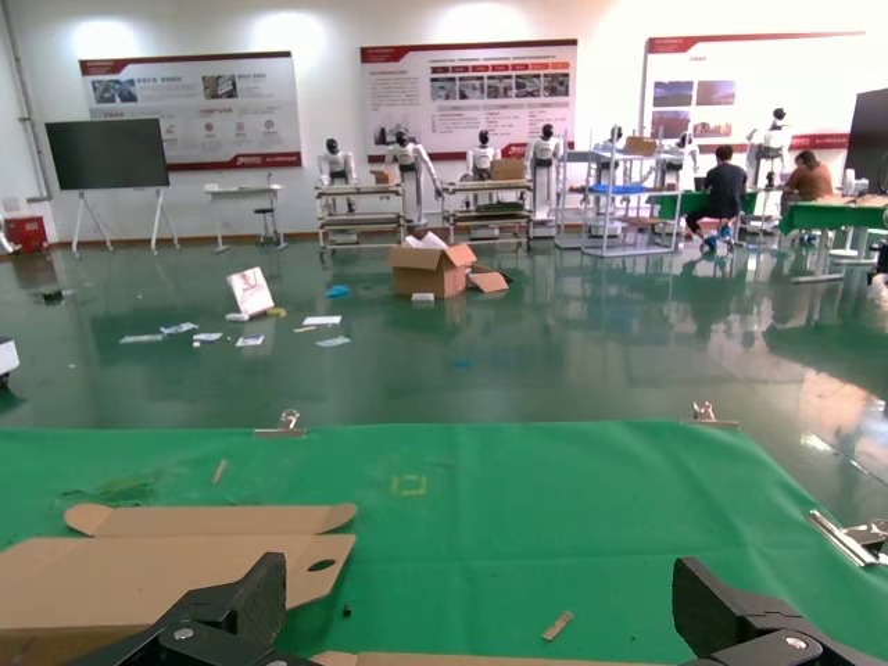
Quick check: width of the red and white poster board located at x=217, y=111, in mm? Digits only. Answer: 1307
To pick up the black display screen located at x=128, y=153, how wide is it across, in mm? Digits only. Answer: 810
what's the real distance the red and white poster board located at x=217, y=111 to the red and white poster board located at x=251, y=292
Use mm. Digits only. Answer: 3816
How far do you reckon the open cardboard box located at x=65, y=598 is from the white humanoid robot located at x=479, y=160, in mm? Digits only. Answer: 6972
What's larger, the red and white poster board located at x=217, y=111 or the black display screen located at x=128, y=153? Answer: red and white poster board
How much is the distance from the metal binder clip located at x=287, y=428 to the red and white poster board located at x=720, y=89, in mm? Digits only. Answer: 7476
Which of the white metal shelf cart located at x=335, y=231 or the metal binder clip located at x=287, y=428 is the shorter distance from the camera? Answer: metal binder clip
